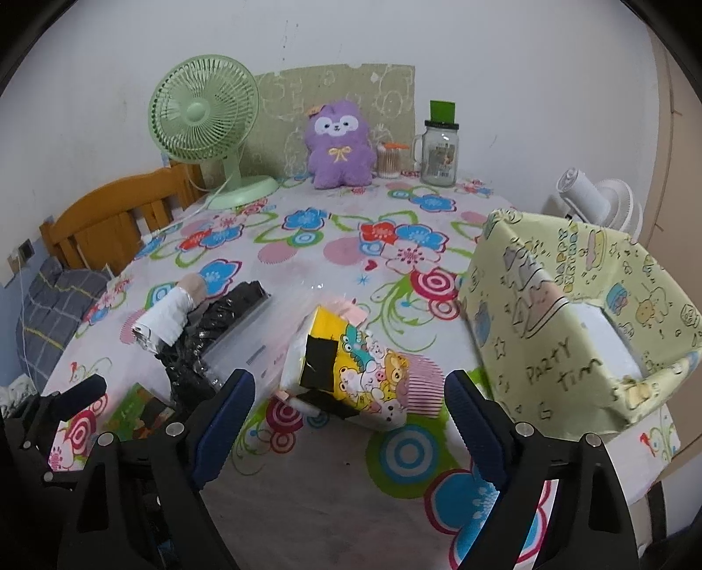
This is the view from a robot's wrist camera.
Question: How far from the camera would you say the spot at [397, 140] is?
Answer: It's 566 mm away.

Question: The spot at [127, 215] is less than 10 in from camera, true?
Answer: No.

